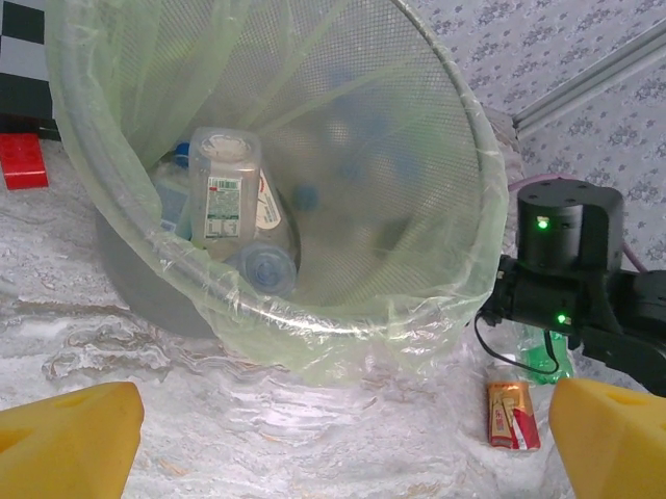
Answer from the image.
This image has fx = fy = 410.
Suppose the red block at <24, 171> gets nudged to the right in the picture; would it end up more centred? yes
If the robot's rightward approach in the camera view was meant to end in line with the red block at <24, 171>, which error did it make, stopped short or overshot? overshot
